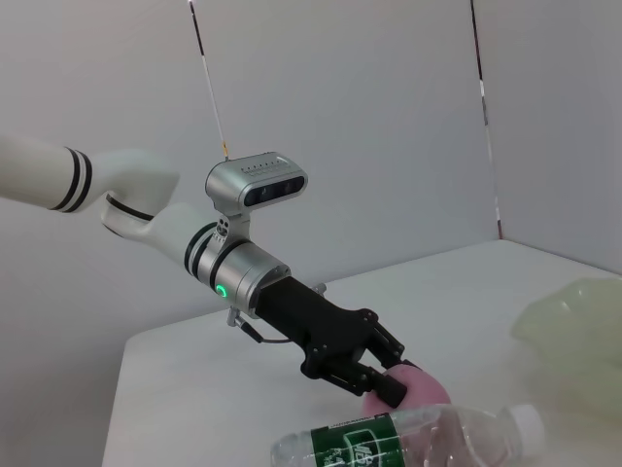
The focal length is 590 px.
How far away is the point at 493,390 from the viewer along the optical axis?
19.77 inches

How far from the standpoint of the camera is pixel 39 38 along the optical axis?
74.9 cm

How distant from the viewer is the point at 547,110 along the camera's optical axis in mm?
745

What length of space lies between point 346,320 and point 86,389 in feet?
1.800

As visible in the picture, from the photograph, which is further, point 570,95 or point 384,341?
point 570,95

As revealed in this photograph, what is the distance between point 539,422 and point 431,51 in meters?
0.605

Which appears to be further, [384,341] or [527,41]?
[527,41]

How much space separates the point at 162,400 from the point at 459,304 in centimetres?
35.5

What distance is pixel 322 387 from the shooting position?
56.7cm

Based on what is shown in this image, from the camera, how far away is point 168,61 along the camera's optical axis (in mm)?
787

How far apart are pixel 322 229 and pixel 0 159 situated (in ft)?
1.668

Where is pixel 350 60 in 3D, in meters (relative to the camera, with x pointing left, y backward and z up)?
(-0.047, -0.831, 0.245)

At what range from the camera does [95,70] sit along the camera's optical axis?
772 millimetres

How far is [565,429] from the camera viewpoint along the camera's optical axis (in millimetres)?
430

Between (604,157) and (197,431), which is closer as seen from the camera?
(197,431)

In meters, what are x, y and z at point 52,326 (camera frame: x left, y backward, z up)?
(0.367, -0.825, -0.127)

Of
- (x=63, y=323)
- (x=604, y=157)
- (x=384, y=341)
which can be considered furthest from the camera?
(x=63, y=323)

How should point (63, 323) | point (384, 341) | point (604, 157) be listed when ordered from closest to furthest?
point (384, 341)
point (604, 157)
point (63, 323)

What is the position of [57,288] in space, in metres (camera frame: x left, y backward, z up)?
(0.356, -0.815, -0.073)

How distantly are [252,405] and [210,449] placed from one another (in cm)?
6.9

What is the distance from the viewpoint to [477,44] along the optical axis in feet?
2.829

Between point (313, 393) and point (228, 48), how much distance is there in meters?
0.482

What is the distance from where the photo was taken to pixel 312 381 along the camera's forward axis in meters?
0.582
